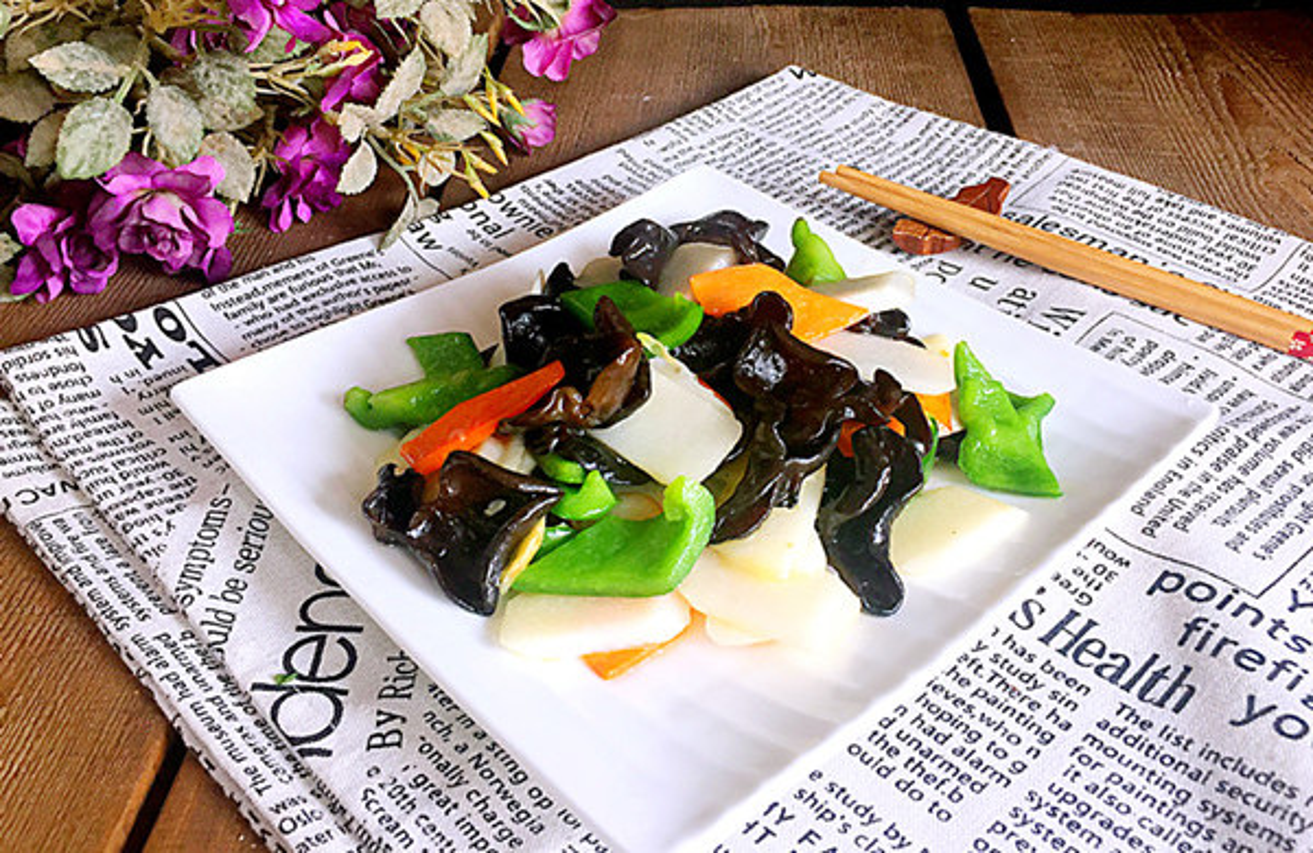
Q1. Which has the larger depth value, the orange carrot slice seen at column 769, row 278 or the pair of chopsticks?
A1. the pair of chopsticks

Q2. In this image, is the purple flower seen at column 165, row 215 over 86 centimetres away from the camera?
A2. no

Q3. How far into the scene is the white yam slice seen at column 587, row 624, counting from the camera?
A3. 50.3 centimetres

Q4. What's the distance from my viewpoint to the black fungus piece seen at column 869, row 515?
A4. 53.1 centimetres

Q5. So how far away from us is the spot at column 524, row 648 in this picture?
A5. 50.0 centimetres

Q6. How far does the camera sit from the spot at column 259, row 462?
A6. 55.3 centimetres

